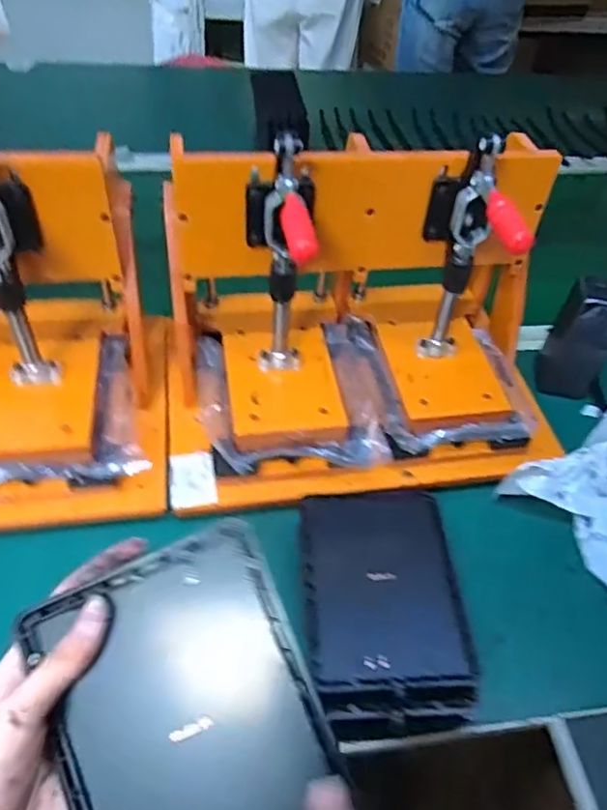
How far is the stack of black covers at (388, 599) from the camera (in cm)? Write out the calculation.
Edge pixels: (387, 491), (387, 738)
Physical size: about 19.5 cm
Size in the image = 738 - 491 = 247 px
Focal length: about 620 px
Depth = focal length * physical size / size in the image = 620 * 19.5 / 247 = 48.9 cm
